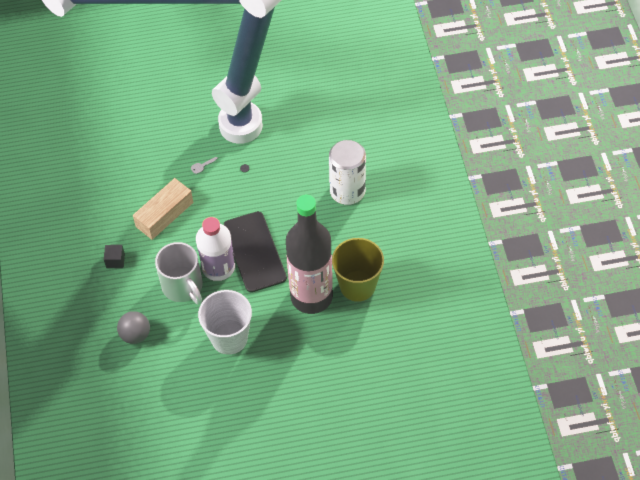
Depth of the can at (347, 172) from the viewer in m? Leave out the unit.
2.30
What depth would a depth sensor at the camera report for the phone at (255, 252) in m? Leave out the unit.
2.34
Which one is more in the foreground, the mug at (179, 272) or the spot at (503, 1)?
mug at (179, 272)
